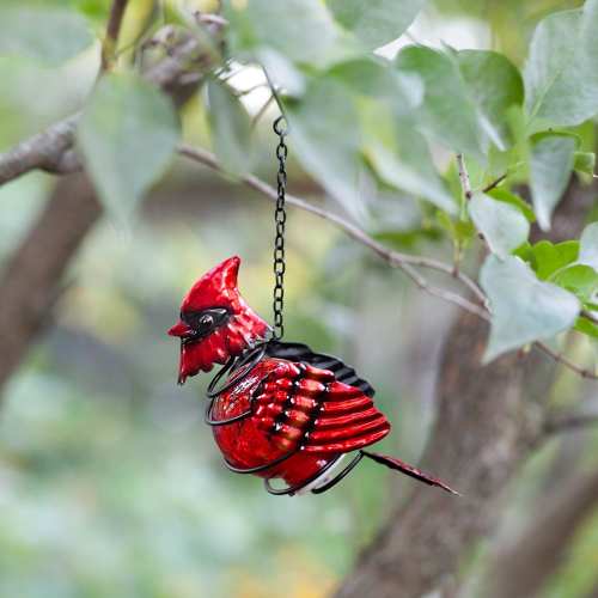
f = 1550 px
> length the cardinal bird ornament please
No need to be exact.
6 in
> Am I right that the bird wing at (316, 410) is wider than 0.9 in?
yep
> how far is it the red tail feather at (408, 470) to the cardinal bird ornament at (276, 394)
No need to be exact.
3 in
